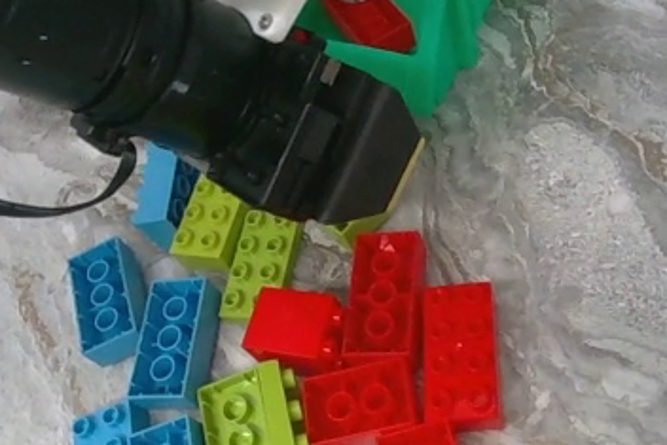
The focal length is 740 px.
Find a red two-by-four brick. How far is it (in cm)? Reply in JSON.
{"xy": [461, 379], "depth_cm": 31.8}
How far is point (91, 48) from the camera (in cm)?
21.6
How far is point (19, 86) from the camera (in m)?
0.215
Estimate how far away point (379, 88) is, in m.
0.283
